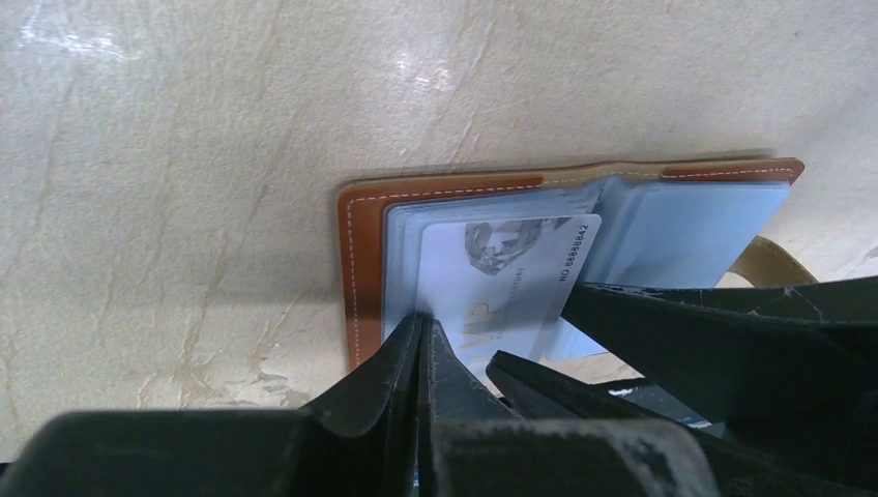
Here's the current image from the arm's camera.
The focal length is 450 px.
how far do the fingers have to go forward to get to the white VIP card at 497,274
Approximately 0.3 in.
Estimate the left/right move needed to align the gripper with the white VIP card at 497,274.
Right 1.0 in.
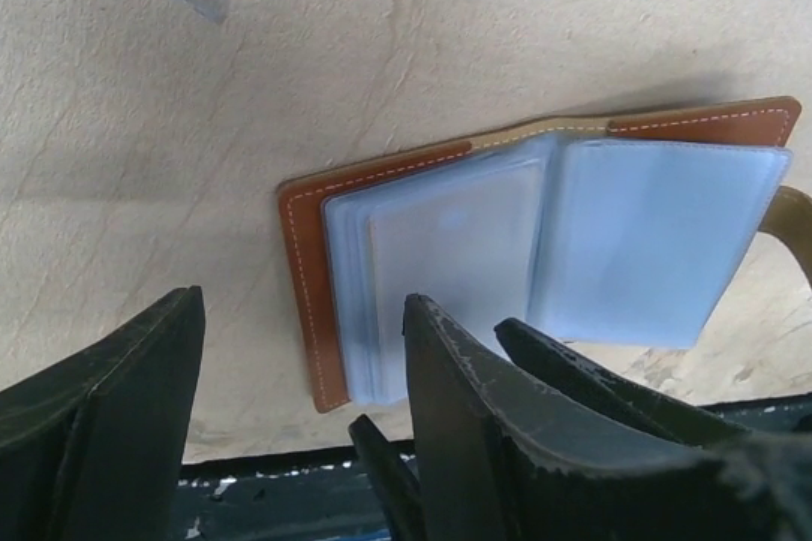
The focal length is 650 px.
how far do the fingers have to go forward to get to the pale credit card at 448,246
Approximately 1.5 in.
Estimate the left/right move needed to align the gripper with the pale credit card at 448,246.
Right 1.6 in.
